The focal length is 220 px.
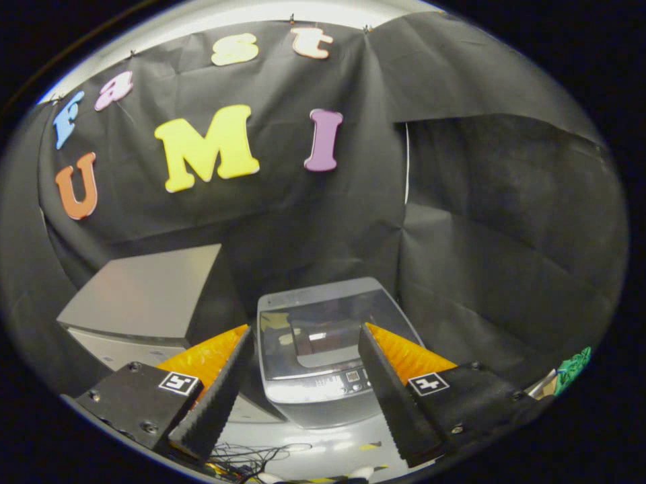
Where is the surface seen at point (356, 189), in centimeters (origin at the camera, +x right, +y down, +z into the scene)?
(14.1, -24.8, 85.9)

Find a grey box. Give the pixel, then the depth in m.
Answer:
[143,302], 0.243 m

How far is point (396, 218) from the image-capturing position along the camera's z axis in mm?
897

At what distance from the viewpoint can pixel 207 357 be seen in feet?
0.29

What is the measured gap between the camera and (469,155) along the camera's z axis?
1.680 feet

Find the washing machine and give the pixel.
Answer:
(321, 376)

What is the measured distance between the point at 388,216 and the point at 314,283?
0.50 meters

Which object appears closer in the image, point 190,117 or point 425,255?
point 190,117

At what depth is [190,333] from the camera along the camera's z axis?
21.5cm

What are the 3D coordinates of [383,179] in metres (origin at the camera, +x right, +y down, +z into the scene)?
(0.250, -0.293, 0.827)

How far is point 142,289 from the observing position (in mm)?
275

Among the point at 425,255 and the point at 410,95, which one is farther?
the point at 425,255

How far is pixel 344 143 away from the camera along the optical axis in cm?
74.8

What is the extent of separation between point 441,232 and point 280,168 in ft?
2.13

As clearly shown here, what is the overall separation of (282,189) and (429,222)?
57.9cm

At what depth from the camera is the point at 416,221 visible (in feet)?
2.75

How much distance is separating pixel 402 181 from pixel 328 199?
0.33 metres

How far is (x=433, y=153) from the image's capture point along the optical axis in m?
0.66

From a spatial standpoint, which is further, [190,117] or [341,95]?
[341,95]
